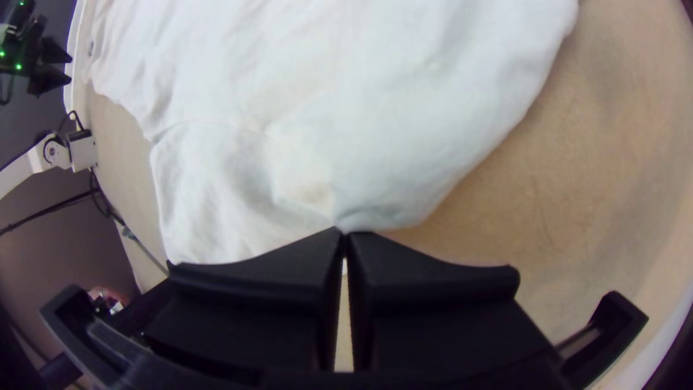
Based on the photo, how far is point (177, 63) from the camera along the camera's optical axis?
0.130 metres

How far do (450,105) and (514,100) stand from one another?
1.05 inches

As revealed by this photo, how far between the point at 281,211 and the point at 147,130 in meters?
0.139

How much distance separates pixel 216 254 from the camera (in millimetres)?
154

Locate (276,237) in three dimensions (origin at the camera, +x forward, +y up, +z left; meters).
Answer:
(0.130, -0.040, 0.040)

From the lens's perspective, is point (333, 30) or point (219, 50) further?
point (219, 50)

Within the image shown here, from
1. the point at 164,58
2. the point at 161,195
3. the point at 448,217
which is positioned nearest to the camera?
the point at 448,217

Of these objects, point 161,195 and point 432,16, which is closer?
point 432,16

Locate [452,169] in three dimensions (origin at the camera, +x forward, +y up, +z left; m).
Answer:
(0.092, -0.001, -0.042)

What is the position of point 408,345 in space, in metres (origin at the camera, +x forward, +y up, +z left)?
(0.031, -0.028, -0.010)

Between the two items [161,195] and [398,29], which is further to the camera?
[161,195]

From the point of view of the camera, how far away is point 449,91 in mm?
85

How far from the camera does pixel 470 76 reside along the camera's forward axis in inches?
3.20

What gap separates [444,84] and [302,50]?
6.2cm

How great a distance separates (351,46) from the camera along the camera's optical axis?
0.094 m

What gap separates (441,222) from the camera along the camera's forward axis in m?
0.103

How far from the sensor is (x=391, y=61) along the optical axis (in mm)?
90

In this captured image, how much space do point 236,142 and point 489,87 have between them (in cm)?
12.3

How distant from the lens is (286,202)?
0.122 m

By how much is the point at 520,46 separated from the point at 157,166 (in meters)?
0.229

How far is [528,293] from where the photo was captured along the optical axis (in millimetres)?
95

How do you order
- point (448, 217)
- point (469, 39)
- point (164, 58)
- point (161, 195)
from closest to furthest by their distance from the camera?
point (469, 39) → point (448, 217) → point (164, 58) → point (161, 195)

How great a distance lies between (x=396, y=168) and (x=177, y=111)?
0.479 ft
